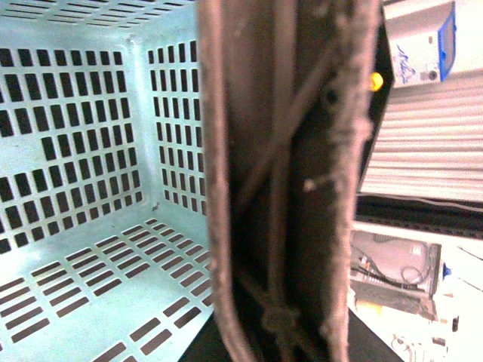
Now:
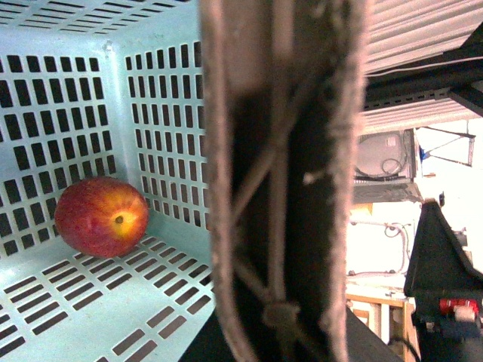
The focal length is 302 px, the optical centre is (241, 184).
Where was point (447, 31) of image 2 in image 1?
out of view
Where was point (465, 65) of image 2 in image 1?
out of view
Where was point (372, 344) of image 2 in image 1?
on the gripper
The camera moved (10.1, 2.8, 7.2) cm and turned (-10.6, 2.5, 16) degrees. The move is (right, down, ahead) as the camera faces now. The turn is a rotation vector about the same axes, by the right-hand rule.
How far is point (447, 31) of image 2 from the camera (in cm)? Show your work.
In image 1: out of view, so can't triangulate
Estimated depth ≈ 56.9 cm
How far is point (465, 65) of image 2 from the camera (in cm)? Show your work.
In image 1: out of view, so can't triangulate
Estimated depth ≈ 63.9 cm
